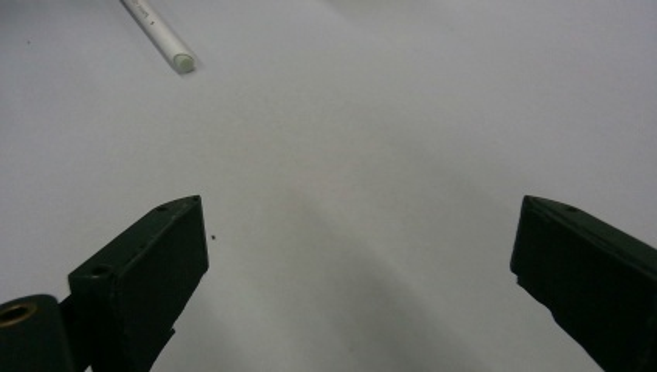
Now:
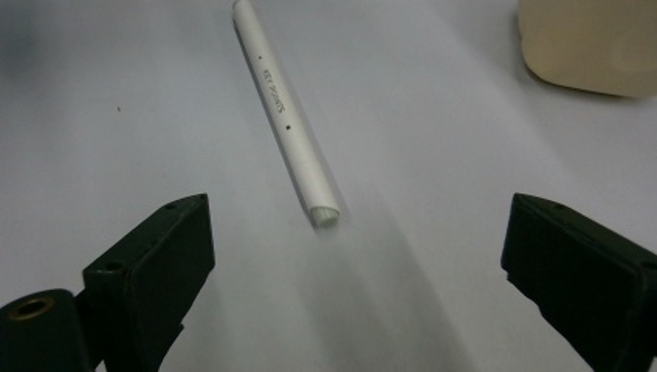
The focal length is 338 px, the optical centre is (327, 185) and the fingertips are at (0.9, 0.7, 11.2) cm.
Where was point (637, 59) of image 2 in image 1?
out of view
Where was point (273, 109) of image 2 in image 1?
[142, 18]
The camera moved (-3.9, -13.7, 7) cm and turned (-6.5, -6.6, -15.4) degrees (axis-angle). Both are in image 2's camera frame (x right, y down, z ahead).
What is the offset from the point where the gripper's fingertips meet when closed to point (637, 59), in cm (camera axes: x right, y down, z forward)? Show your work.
Same point in image 1: out of view, so can't triangulate
Depth by eye ≈ 16.3 cm
Right of the camera ≈ 15.1 cm
Down from the camera ≈ -6.1 cm
From the fingertips = (right, down, depth) - fingertips = (15.1, -6.1, 16.3) - (0.9, 0.7, 11.2) = (14.2, -6.8, 5.1) cm
Between the fingers? no
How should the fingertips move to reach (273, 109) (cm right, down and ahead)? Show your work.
Same point in image 1: (142, 18)
Lens distortion: small
With the camera's turn undone = (142, 18) rotated by (6.5, 6.6, 15.4) degrees = (234, -63)
Disparity in y = -63 - 109 = -172 px
Pixels from centre = -63 - 185 = -248 px
Depth = (focal length × move down - pixels from centre × move ahead) / disparity = (338 × (-13.7) - (-248) × 7) / (-172) = (-4630.6 - (-1736)) / (-172) = -2894.6 / (-172) = 16.8 cm
Right of the camera = (x - centre x) × depth / focal length = (273 - 327) × 16.8 / 338 = -2.7 cm
Down from the camera = (y - centre y) × depth / focal length = (109 - 185) × 16.8 / 338 = -3.8 cm
From the fingertips = (right, down, depth) - fingertips = (-2.7, -3.8, 16.8) - (0.9, 0.7, 11.2) = (-3.6, -4.5, 5.6) cm
Between the fingers? no
